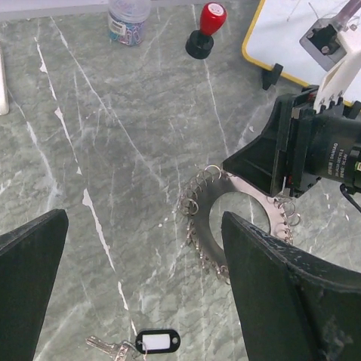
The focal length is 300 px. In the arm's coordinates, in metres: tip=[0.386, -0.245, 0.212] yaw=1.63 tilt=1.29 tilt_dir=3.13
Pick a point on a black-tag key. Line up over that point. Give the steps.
Black-tag key: at (156, 342)
Going straight down, the gripper lands at: (116, 268)
Offset right in the picture ≈ 0.046 m
Offset up in the picture ≈ -0.074 m
Picture right, in the arm's axes = (cos(yaw), sin(yaw)) = (cos(1.63), sin(1.63)) = (-0.059, 0.998)
Picture up, in the arm's axes = (-sin(yaw), cos(yaw)) = (-0.998, -0.059)
Move = offset right × picture right + offset up × picture up = 0.046 × (-0.059, 0.998) + (-0.074) × (-0.998, -0.059) = (0.071, 0.050) m
Target = tip + move = (0.386, -0.245) + (0.071, 0.050) = (0.457, -0.195) m
Distance to move = √(0.071² + 0.050²) = 0.087 m
Already lined up (within 0.02 m)? 0.087 ≥ 0.02, so no
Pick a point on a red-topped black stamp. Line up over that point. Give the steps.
Red-topped black stamp: at (206, 29)
Going straight down, the gripper lands at: (116, 268)
Offset right in the picture ≈ 0.101 m
Offset up in the picture ≈ 0.330 m
Picture right, in the arm's axes = (cos(yaw), sin(yaw)) = (cos(1.63), sin(1.63)) = (-0.059, 0.998)
Picture up, in the arm's axes = (-sin(yaw), cos(yaw)) = (-0.998, -0.059)
Move = offset right × picture right + offset up × picture up = 0.101 × (-0.059, 0.998) + 0.330 × (-0.998, -0.059) = (-0.335, 0.081) m
Target = tip + move = (0.386, -0.245) + (-0.335, 0.081) = (0.051, -0.164) m
Distance to move = √((-0.335)² + 0.081²) = 0.345 m
Already lined up (within 0.02 m)? 0.345 ≥ 0.02, so no
